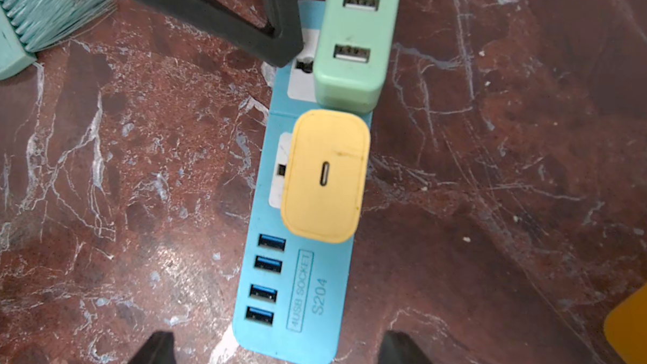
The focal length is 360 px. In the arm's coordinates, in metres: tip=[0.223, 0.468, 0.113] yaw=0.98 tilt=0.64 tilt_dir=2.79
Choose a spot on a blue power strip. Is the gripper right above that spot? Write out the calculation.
Blue power strip: pixel (286, 322)
Spot straight below the gripper: (305, 286)
Offset right in the picture ≈ -0.008 m
Offset up in the picture ≈ -0.015 m
Picture right, in the arm's axes = (cos(yaw), sin(yaw)) = (cos(0.98), sin(0.98)) = (0.557, 0.830)
Picture up, in the arm's axes = (-sin(yaw), cos(yaw)) = (-0.830, 0.557)
Move = offset right × picture right + offset up × picture up = -0.008 × (0.557, 0.830) + (-0.015) × (-0.830, 0.557) = (0.008, -0.015) m
New position = tip + move = (0.223, 0.468) + (0.008, -0.015) = (0.231, 0.453) m
Length of the move = √(0.008² + (-0.015)²) = 0.017 m
Lined up (within 0.02 m)? 0.017 < 0.02, so yes
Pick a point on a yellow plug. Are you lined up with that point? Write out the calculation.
Yellow plug: pixel (326, 172)
Spot straight below the gripper: (305, 286)
Offset right in the picture ≈ 0.012 m
Offset up in the picture ≈ 0.045 m
Picture right, in the arm's axes = (cos(yaw), sin(yaw)) = (cos(0.98), sin(0.98)) = (0.557, 0.830)
Picture up, in the arm's axes = (-sin(yaw), cos(yaw)) = (-0.830, 0.557)
Move = offset right × picture right + offset up × picture up = 0.012 × (0.557, 0.830) + 0.045 × (-0.830, 0.557) = (-0.031, 0.035) m
New position = tip + move = (0.223, 0.468) + (-0.031, 0.035) = (0.192, 0.503) m
Length of the move = √((-0.031)² + 0.035²) = 0.047 m
Lined up (within 0.02 m)? 0.047 ≥ 0.02, so no
